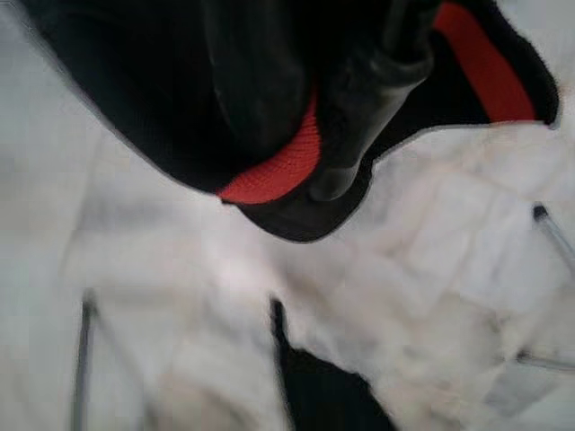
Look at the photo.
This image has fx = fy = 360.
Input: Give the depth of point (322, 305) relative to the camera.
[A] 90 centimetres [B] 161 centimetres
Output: A
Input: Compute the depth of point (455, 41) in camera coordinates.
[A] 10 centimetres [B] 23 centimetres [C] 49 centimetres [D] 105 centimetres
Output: A
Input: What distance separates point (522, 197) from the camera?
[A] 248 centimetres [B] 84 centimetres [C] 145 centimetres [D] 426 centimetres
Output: B
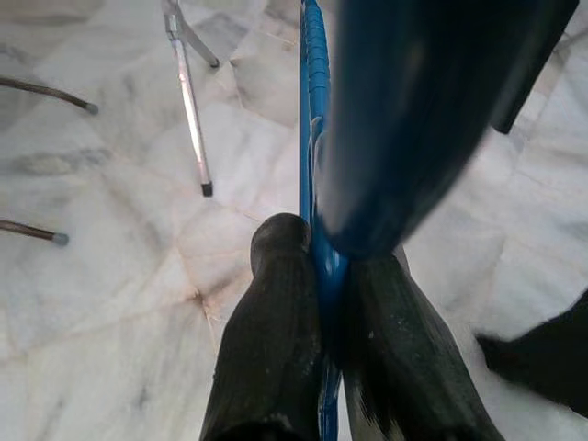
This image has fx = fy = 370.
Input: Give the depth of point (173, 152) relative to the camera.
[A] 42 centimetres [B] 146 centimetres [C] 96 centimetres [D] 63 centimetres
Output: C
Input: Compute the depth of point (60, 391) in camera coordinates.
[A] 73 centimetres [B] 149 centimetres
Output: A
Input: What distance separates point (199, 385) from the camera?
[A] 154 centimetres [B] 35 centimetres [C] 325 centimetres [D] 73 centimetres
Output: D
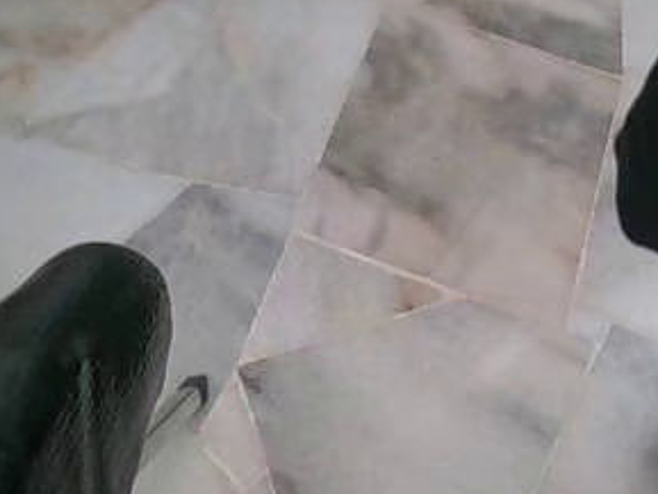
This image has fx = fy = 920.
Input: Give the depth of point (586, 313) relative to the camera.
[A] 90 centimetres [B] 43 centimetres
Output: A
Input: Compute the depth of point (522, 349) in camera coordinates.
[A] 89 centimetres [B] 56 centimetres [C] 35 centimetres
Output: A
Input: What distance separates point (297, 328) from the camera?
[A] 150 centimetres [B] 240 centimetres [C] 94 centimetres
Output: C
